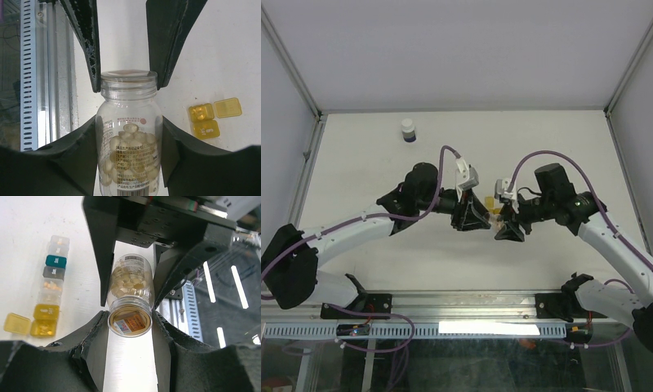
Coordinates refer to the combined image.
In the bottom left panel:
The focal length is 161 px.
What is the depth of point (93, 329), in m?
0.10
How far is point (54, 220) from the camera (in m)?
0.41
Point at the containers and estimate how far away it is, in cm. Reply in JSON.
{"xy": [51, 278], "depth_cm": 32.0}
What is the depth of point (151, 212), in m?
0.11
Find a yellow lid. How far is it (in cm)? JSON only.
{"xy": [16, 322], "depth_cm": 25.1}
